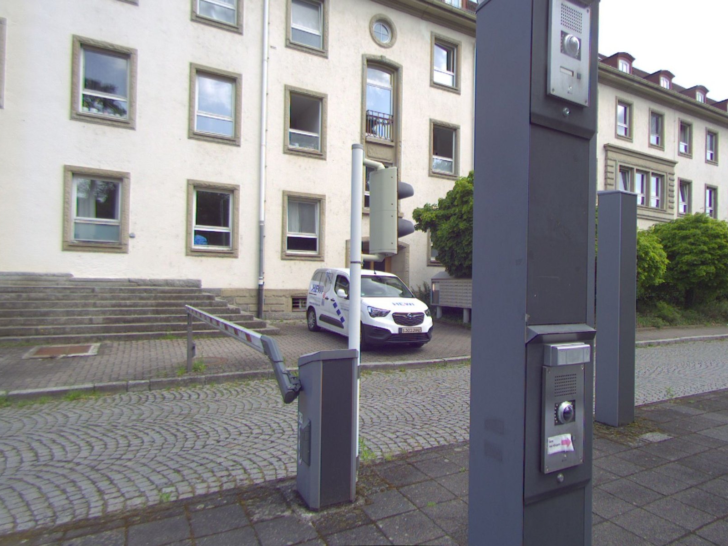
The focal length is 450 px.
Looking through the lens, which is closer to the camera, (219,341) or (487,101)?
(487,101)

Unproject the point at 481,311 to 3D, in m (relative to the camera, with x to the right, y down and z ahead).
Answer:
(4.15, 1.30, 15.58)

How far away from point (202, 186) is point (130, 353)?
278 inches

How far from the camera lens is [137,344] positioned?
9.59m

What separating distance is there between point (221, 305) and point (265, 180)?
195 inches

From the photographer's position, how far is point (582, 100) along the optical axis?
1.20 metres

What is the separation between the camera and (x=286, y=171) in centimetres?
1553

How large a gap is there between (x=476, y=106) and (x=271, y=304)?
568 inches

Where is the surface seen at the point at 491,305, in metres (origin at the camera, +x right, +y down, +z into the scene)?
(3.93, 0.95, 13.58)

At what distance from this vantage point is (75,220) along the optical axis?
13.4 meters

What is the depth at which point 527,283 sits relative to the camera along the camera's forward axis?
675 inches

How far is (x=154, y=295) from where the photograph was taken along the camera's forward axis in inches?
466

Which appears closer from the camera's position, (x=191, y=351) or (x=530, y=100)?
(x=530, y=100)

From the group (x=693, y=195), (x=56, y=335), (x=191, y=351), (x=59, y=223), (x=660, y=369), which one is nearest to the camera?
(x=660, y=369)

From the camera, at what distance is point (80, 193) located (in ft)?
44.8

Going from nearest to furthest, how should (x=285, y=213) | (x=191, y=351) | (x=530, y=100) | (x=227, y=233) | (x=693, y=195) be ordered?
(x=530, y=100)
(x=191, y=351)
(x=227, y=233)
(x=285, y=213)
(x=693, y=195)

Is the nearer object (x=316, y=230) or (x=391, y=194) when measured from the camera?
(x=391, y=194)

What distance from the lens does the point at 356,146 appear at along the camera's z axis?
2969mm

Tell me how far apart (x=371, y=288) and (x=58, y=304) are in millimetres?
10511

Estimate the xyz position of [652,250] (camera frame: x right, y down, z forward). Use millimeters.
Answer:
(9999, -734, 14928)

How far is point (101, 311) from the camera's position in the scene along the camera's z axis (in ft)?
35.7

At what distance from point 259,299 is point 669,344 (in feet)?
40.3

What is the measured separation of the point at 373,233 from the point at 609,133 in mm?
2078
